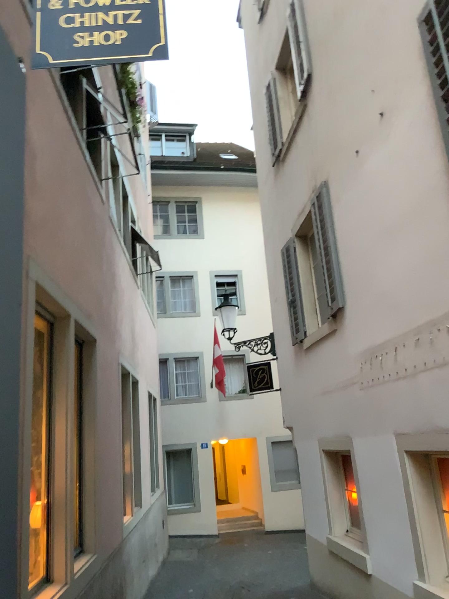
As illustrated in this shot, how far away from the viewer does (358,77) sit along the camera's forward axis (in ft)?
16.3

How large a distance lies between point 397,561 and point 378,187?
10.8 ft

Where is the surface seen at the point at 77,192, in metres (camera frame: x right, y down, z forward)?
(-1.44, -1.00, 4.92)

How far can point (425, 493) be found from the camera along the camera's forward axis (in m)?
4.16

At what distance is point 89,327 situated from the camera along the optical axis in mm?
4867

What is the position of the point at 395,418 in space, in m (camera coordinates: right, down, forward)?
(1.49, 1.09, 4.33)

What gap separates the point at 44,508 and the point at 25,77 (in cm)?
315

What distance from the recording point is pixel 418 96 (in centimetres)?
372

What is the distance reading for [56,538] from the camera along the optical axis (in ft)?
12.1

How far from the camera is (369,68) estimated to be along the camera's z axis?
4660 mm

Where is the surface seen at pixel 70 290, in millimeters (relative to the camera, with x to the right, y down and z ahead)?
(-1337, -26, 4359)

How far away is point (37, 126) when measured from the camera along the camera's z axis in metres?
3.59

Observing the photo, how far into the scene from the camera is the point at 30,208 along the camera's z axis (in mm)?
3357

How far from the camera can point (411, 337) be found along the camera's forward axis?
4008mm

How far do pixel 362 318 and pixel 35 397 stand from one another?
10.1 feet

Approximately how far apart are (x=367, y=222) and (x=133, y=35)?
2902 millimetres
